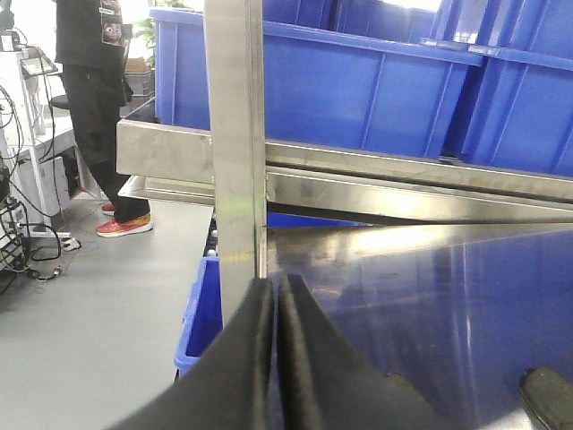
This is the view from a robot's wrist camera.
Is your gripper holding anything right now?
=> No, the gripper doesn't appear to be holding anything.
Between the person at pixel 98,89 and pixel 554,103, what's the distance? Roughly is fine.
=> 182 centimetres
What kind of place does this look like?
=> A workshop or lab
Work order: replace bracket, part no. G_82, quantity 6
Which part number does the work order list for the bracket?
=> G_82
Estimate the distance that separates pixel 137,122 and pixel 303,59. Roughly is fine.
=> 24 centimetres
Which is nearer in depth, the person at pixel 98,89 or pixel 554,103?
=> Pixel 554,103
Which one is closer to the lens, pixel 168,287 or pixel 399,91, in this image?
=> Pixel 399,91
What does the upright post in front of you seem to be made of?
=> The upright post seems to be made of metal.
